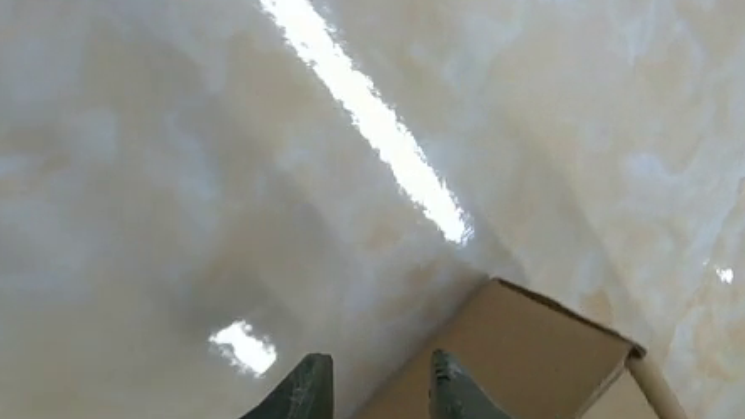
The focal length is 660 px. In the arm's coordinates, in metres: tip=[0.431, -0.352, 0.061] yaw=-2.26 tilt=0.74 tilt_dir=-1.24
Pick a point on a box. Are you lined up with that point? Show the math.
Box: at (562, 372)
Where the gripper would land if lowered vertically: (318, 319)
Gap right in the image ≈ 0.044 m
Gap up in the image ≈ -0.005 m
Image right, in the arm's axes = (cos(yaw), sin(yaw)) = (cos(-2.26), sin(-2.26)) = (-0.636, -0.772)
Image up, in the arm's axes = (-sin(yaw), cos(yaw)) = (0.772, -0.636)
Move = gap right × image right + gap up × image up = 0.044 × (-0.636, -0.772) + (-0.005) × (0.772, -0.636) = (-0.032, -0.031) m
Goal = tip + move = (0.431, -0.352) + (-0.032, -0.031) = (0.399, -0.383) m
Length of the move = √((-0.032)² + (-0.031)²) = 0.045 m
Lined up (within 0.02 m)? 0.045 ≥ 0.02, so no
